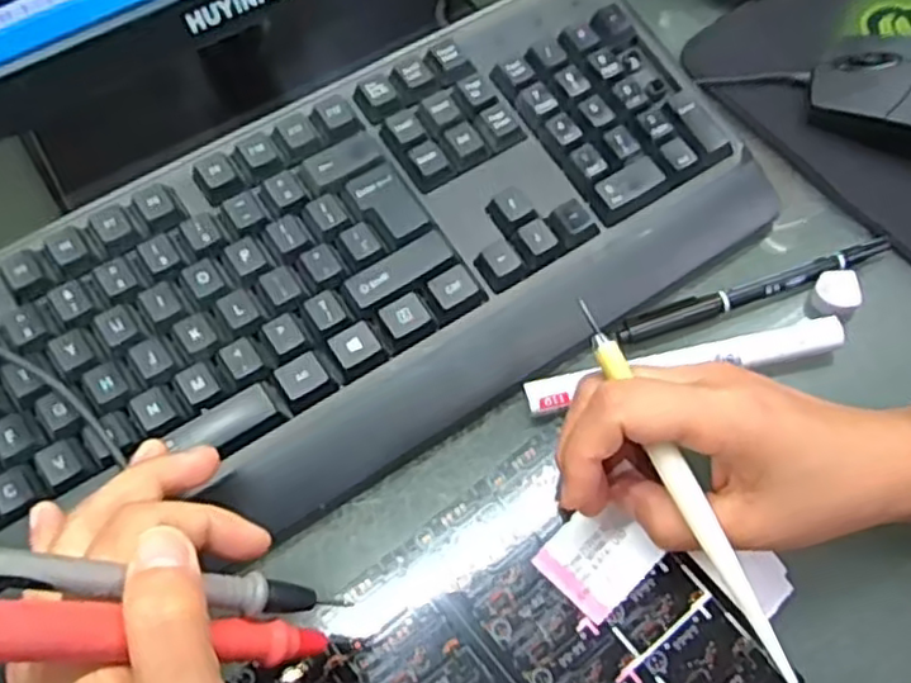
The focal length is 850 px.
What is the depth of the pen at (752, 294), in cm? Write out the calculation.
Edge pixels: (613, 337), (891, 246)
Real size across the line of sight ≈ 13.7 cm
Apparent size = √((891 − 613)² + (337 − 246)²) = 293 px
Depth = focal length × real size / apparent size = 850 × 13.7 / 293 = 39.7 cm
